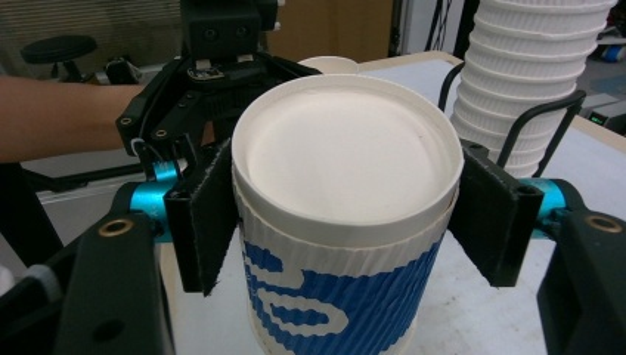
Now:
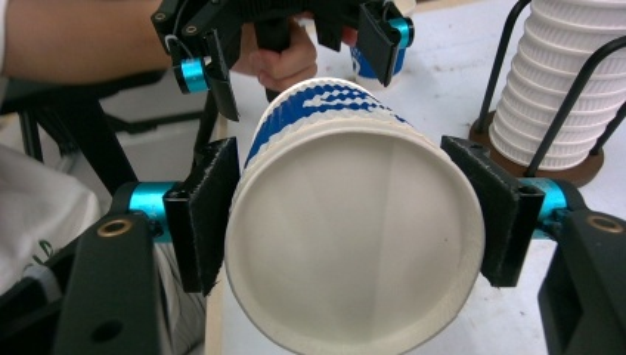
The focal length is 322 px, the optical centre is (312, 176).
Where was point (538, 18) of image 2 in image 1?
[468, 87]
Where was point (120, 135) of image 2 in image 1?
[42, 193]
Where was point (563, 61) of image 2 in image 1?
[492, 123]
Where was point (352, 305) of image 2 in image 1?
out of view
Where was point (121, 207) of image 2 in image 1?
on the gripper
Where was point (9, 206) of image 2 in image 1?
out of view
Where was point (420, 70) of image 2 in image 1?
hidden
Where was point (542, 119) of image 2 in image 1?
hidden
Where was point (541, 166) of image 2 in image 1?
hidden
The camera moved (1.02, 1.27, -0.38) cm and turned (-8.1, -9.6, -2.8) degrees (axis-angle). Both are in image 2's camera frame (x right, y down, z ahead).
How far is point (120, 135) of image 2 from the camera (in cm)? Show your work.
Same point in image 1: (42, 193)
Lens distortion: small
With the camera's turn undone = (42, 193) rotated by (8.1, 9.6, 2.8) degrees = (123, 137)
Shift in x = 123 - 120 = 3 px, too small to triangulate
Depth ~ 153.2 cm
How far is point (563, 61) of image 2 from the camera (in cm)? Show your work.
Same point in image 1: (492, 123)
Lens distortion: small
With the camera's turn undone = (492, 123) rotated by (8.1, 9.6, 2.8) degrees = (583, 77)
Shift in x = 583 - 563 = 20 px
Pixels from centre = 583 - 312 = 271 px
Depth = (focal length * move right - pixels from centre * move ahead) / shift = (322 * 1.02 - 271 * (-0.38)) / 20 = (328.44 - (-102.98)) / 20 = 431.42 / 20 = 21.6 cm
